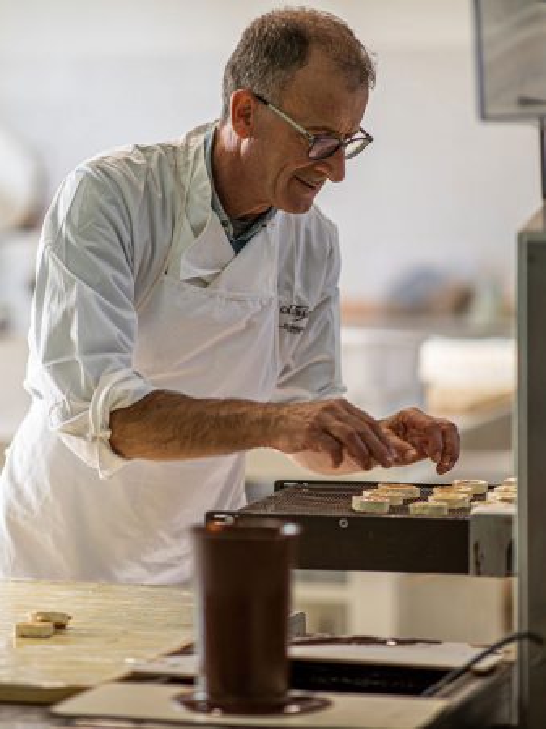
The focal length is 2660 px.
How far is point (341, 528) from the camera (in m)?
2.893
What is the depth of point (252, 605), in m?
2.465
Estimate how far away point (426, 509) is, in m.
2.921
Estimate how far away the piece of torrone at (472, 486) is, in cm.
311.2
